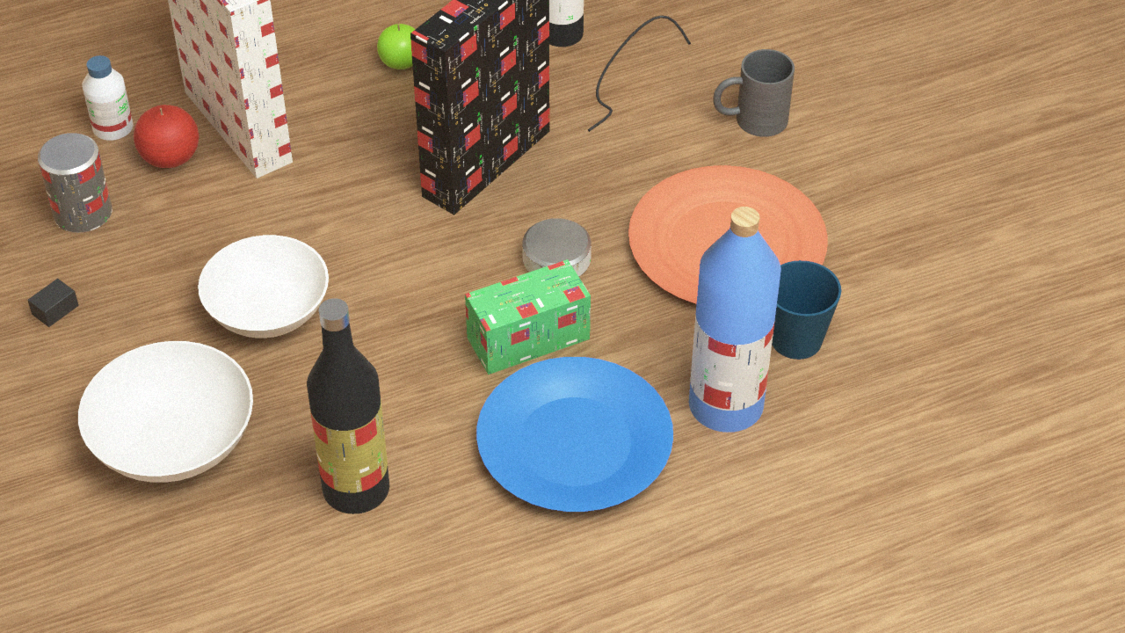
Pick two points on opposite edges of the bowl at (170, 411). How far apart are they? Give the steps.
Physical size: about 19.3 cm
Endpoints: (78, 411), (250, 411)
Size in the image = 250 - 78 = 172 px
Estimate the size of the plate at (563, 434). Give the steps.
Physical size: about 22.4 cm
Endpoints: (476, 434), (672, 434)
Size in the image = 672 - 476 = 196 px
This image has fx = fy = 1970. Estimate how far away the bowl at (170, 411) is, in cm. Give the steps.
Distance = focal length * physical size / size in the image = 1970 * 19.3 / 172 = 221.1 cm
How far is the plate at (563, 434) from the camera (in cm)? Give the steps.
Distance = focal length * physical size / size in the image = 1970 * 22.4 / 196 = 225.1 cm
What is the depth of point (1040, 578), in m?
2.15
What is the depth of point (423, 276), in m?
2.44
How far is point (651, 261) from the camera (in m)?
2.44
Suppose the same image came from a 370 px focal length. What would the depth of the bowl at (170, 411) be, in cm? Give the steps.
Distance = focal length * physical size / size in the image = 370 * 19.3 / 172 = 41.5 cm
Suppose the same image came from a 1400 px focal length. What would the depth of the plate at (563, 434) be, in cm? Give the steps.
Distance = focal length * physical size / size in the image = 1400 * 22.4 / 196 = 160.0 cm
